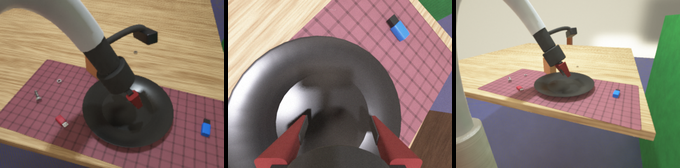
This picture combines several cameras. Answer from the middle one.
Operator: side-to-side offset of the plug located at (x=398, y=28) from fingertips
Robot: Right 4 inches.
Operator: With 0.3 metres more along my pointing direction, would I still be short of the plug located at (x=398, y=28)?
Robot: No.
